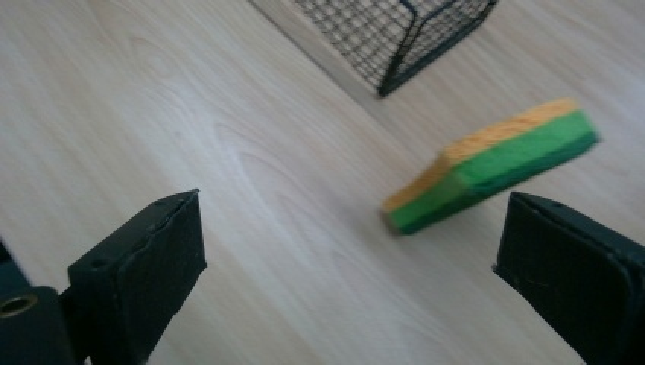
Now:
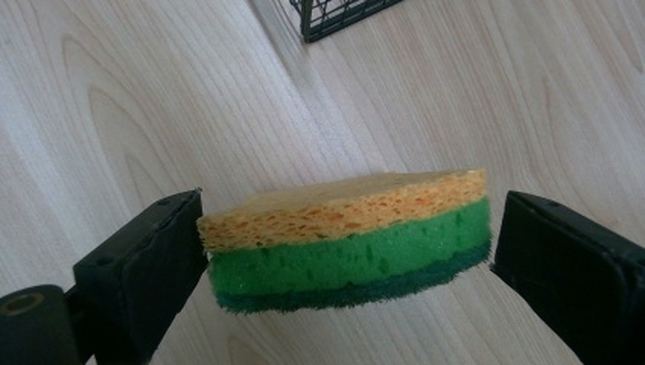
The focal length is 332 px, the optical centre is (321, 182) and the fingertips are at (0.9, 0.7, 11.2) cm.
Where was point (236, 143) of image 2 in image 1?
[356, 171]
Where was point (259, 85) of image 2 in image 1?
[359, 130]
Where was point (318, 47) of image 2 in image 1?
[388, 100]
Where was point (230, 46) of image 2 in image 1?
[331, 109]
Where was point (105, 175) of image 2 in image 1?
[266, 215]
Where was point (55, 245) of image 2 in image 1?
[239, 282]
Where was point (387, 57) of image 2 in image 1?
[435, 98]
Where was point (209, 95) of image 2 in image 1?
[326, 142]
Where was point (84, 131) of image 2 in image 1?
[243, 186]
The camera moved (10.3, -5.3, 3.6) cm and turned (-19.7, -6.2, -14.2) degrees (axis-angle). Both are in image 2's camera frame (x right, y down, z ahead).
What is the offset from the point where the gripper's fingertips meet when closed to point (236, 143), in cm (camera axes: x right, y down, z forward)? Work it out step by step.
In image 1: (356, 171)
Lens distortion: small
Without the rotation = (356, 171) rotated by (19.7, 6.2, 14.2) degrees = (413, 65)
Shift in x = 413 − 236 = 177 px
Pixels from centre = 413 − 321 = 92 px
Depth = (focal length × move right − pixels from centre × move ahead) / shift = (332 × 10.3 − 92 × 3.6) / 177 = (3419.6 − 331.2) / 177 = 3088.4 / 177 = 17.4 cm
Right of the camera = (x − centre x) × depth / focal length = (236 − 321) × 17.4 / 332 = -4.5 cm
Down from the camera = (y − centre y) × depth / focal length = (143 − 182) × 17.4 / 332 = -2.0 cm
From the fingertips = (right, down, depth) − fingertips = (-4.5, -2.0, 17.4) − (0.9, 0.7, 11.2) = (-5.4, -2.7, 6.2) cm
If I closed now, would that point be between the fingertips? no
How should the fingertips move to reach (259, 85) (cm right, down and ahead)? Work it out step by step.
In image 1: (359, 130)
Lens distortion: small
Without the rotation = (359, 130) rotated by (19.7, 6.2, 14.2) degrees = (432, 18)
Shift in x = 432 − 259 = 173 px
Pixels from centre = 432 − 321 = 111 px
Depth = (focal length × move right − pixels from centre × move ahead) / shift = (332 × 10.3 − 111 × 3.6) / 173 = (3419.6 − 399.6) / 173 = 3020 / 173 = 17.5 cm
Right of the camera = (x − centre x) × depth / focal length = (259 − 321) × 17.5 / 332 = -3.3 cm
Down from the camera = (y − centre y) × depth / focal length = (85 − 182) × 17.5 / 332 = -5.1 cm
From the fingertips = (right, down, depth) − fingertips = (-3.3, -5.1, 17.5) − (0.9, 0.7, 11.2) = (-4.2, -5.8, 6.3) cm
If I closed now, would that point be between the fingertips? no
